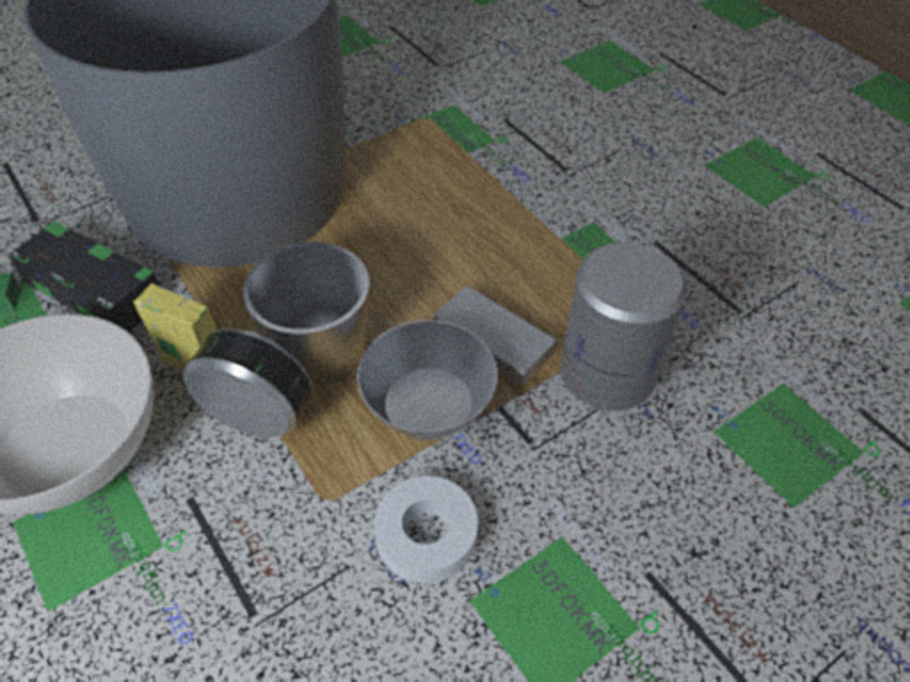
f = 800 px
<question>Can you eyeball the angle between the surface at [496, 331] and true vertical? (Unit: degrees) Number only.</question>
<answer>90</answer>
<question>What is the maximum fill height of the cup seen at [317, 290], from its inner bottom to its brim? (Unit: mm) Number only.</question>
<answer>68</answer>
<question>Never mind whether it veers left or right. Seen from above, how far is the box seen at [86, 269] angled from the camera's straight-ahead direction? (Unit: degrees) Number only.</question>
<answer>59</answer>
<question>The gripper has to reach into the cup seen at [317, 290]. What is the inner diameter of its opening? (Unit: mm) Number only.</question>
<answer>84</answer>
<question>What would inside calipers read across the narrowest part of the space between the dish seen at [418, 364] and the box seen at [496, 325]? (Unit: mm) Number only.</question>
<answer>16</answer>
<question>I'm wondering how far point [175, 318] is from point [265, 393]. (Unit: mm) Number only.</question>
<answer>96</answer>
